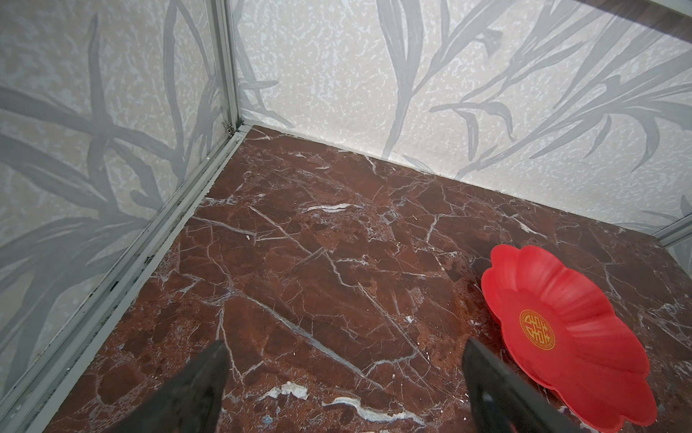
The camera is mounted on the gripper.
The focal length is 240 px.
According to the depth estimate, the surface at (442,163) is 63.1 centimeters from the camera.
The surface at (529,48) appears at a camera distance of 44.8 centimeters.
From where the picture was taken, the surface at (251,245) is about 38.6 centimeters away.
